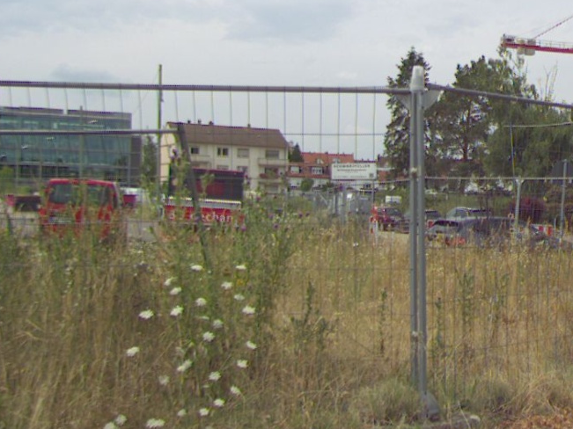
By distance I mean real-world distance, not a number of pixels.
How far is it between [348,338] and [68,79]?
272cm

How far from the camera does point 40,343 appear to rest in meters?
4.95

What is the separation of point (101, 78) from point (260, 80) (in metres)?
0.90

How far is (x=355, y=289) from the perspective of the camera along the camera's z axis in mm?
7908

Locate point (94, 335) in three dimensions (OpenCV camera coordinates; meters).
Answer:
(-0.93, 0.58, 4.64)

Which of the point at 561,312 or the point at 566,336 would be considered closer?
the point at 566,336

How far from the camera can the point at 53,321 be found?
4.95 meters

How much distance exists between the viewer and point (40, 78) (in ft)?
17.1

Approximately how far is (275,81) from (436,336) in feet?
8.07

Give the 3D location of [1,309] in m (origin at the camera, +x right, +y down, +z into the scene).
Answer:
(-1.54, 0.51, 5.23)

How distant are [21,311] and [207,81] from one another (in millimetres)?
1621

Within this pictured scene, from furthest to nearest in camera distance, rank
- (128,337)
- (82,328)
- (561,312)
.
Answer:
(561,312) → (128,337) → (82,328)

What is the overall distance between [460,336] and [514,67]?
61.0 m

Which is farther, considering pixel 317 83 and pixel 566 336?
pixel 566 336

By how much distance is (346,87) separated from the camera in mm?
4970

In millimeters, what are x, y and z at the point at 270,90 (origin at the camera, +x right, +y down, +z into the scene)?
(-68, -676, 5023)

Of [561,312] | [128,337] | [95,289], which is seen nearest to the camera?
[95,289]

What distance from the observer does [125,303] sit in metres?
5.15

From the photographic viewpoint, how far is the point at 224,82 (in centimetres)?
508

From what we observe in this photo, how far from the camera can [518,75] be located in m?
63.7

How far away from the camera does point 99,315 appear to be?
17.0 feet

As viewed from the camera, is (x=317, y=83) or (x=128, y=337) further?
(x=128, y=337)

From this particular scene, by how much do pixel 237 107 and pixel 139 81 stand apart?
57 centimetres
